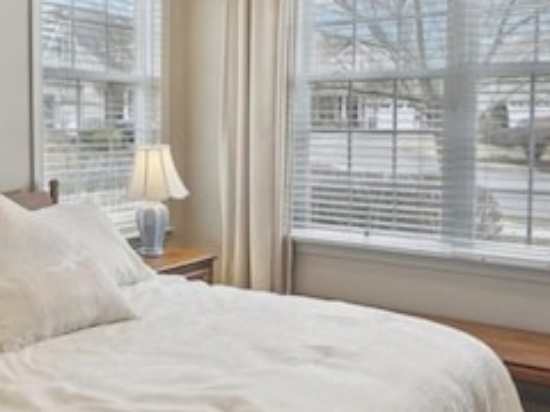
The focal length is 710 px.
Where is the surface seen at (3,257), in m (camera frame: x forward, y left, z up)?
(2.39, 0.93, -0.17)

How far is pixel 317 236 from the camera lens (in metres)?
4.15

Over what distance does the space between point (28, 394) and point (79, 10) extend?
246 centimetres

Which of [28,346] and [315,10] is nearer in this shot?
[28,346]

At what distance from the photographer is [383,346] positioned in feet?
7.48

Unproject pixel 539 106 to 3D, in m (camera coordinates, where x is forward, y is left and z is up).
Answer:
(3.55, -1.27, 0.50)

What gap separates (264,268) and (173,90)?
123 cm

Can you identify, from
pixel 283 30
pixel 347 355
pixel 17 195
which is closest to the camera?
pixel 347 355

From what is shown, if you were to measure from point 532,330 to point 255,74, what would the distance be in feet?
6.35

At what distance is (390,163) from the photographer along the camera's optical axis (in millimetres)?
3980

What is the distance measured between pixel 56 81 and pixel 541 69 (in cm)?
243

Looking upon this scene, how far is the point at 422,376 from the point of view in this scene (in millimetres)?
2088

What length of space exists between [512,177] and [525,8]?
2.74ft

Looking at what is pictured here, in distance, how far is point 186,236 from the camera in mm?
4551

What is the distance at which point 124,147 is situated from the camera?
13.4ft

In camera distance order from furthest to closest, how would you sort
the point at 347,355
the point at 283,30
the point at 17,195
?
the point at 283,30 → the point at 17,195 → the point at 347,355

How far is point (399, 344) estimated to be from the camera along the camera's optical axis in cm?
231

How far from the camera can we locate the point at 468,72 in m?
3.68

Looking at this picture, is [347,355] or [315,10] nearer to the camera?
[347,355]

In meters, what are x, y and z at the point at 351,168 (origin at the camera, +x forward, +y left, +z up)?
(4.10, -0.42, 0.23)

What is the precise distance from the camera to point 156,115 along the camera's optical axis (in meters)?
4.27

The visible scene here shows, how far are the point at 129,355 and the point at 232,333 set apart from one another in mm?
367

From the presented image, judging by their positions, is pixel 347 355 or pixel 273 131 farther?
pixel 273 131
